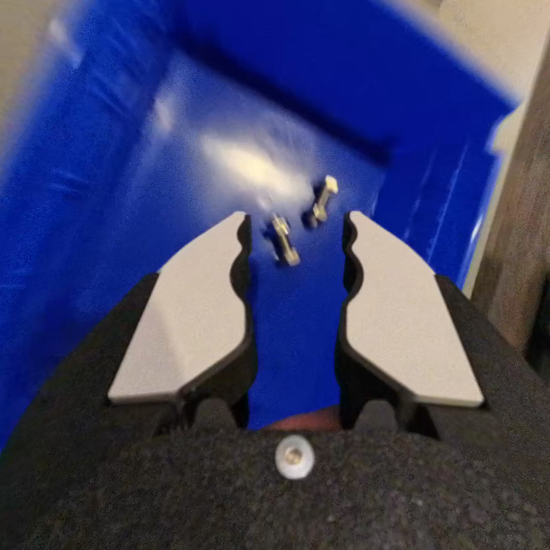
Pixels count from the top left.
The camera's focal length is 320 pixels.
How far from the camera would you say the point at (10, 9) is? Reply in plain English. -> The point at (10, 9) is at a depth of 7.4 inches.
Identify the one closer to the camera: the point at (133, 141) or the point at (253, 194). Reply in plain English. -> Of the point at (133, 141) and the point at (253, 194), the shallower in depth is the point at (133, 141).
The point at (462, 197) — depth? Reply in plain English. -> The point at (462, 197) is at a depth of 7.3 inches.
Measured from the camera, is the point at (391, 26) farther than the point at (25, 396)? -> no
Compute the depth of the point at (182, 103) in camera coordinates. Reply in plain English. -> Seen from the camera, the point at (182, 103) lies at a depth of 8.5 inches.
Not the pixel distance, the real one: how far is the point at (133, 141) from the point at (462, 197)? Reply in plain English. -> The point at (133, 141) and the point at (462, 197) sit about 8.4 inches from each other.
